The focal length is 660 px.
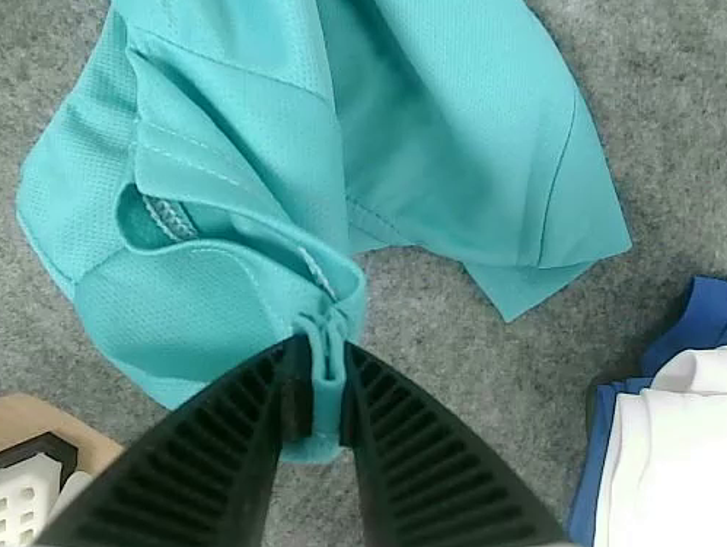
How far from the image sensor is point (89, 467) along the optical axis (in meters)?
0.263

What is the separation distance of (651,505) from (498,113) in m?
0.150

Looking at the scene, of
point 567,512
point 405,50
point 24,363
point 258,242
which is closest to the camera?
point 258,242

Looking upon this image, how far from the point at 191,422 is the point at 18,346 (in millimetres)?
173

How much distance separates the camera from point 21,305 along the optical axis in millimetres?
241

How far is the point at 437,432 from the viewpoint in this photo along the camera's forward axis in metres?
0.106

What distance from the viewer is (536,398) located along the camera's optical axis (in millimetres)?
280

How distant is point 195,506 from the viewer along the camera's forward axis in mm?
90

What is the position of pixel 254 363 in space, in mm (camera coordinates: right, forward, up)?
(-20, 122, -17)

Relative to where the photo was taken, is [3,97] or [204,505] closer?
[204,505]

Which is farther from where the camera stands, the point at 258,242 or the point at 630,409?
the point at 630,409

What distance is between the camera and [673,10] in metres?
0.244

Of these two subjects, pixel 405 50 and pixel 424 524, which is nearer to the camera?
pixel 424 524

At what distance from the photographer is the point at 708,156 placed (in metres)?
0.263

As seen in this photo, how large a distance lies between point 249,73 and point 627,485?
197 mm

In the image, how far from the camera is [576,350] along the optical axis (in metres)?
0.277

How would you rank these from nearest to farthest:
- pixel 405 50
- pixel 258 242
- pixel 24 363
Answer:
pixel 258 242 < pixel 405 50 < pixel 24 363

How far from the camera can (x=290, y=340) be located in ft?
0.438

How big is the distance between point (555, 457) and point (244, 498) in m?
0.225

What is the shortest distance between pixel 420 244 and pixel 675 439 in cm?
11.1

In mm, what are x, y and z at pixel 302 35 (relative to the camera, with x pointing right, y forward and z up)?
(-14, 151, 55)

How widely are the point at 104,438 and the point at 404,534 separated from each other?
205 mm

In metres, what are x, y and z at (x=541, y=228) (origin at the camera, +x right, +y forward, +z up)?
(0.066, 0.242, 0.017)
